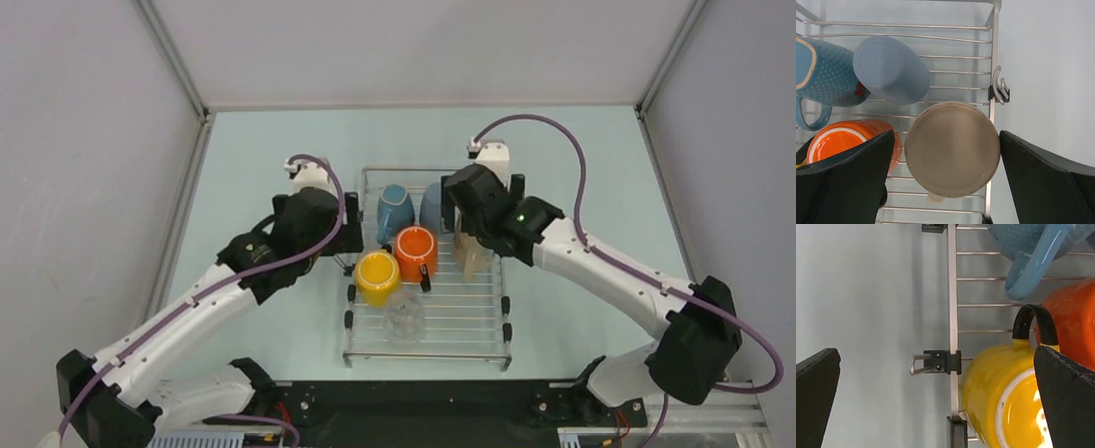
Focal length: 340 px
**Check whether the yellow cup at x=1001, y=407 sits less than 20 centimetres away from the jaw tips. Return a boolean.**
true

